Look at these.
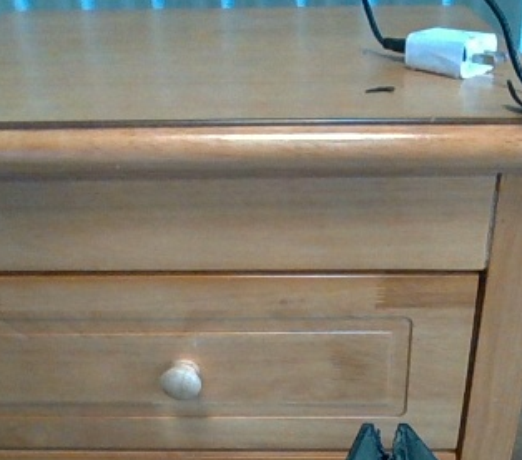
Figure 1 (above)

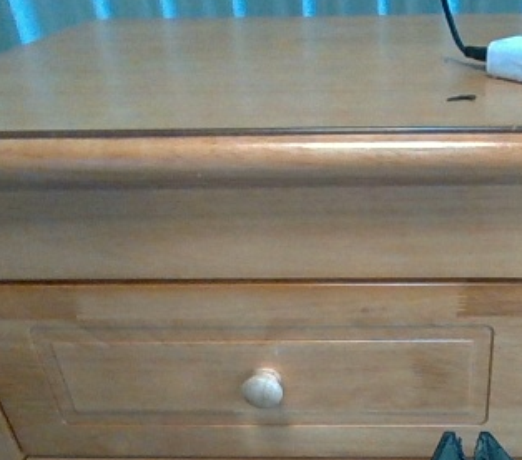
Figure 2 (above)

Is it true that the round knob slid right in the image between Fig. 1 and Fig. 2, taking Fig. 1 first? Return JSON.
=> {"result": "yes"}
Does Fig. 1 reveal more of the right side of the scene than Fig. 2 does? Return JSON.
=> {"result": "yes"}
